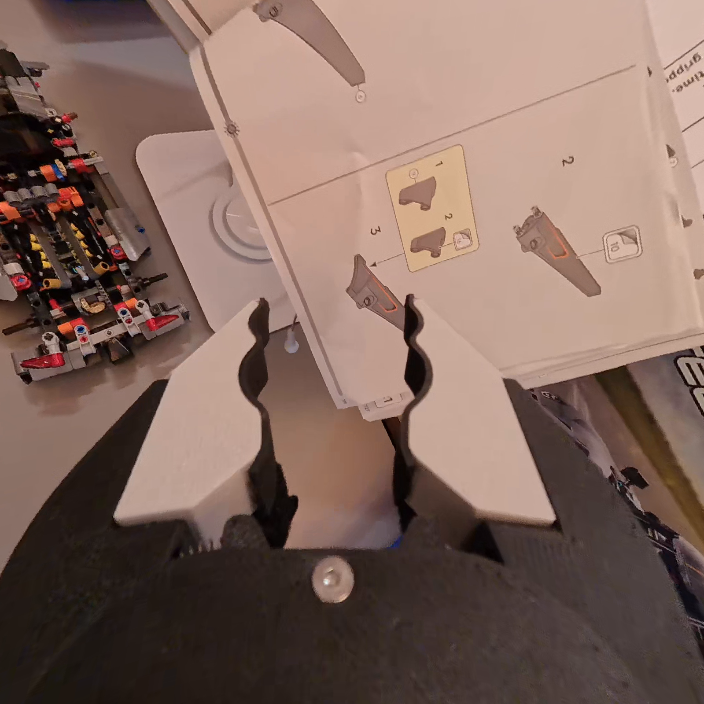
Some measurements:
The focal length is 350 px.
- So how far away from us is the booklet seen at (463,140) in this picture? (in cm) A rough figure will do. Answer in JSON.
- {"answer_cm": 17}
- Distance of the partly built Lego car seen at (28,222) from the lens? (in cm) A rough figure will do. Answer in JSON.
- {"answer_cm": 26}
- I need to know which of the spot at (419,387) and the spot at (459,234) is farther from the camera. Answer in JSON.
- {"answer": "spot at (459,234)"}
